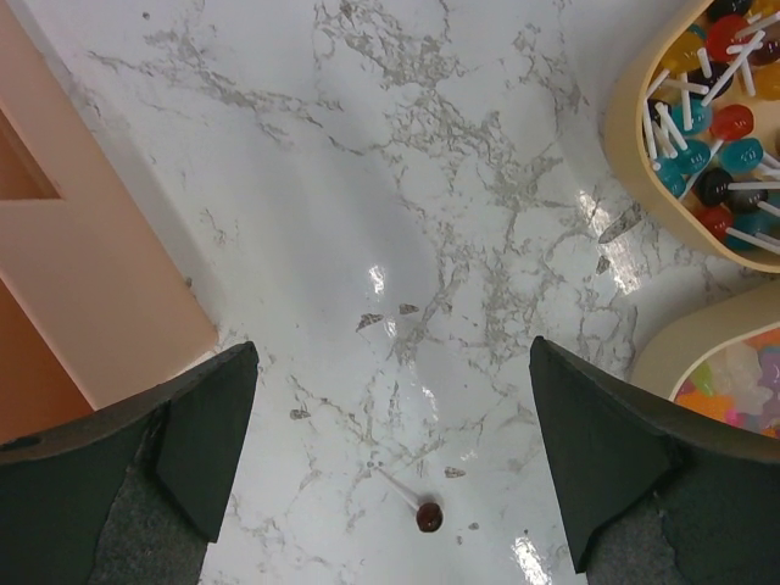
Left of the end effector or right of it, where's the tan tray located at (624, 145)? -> right
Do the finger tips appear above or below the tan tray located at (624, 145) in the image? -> below
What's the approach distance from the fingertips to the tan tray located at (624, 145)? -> 76 mm
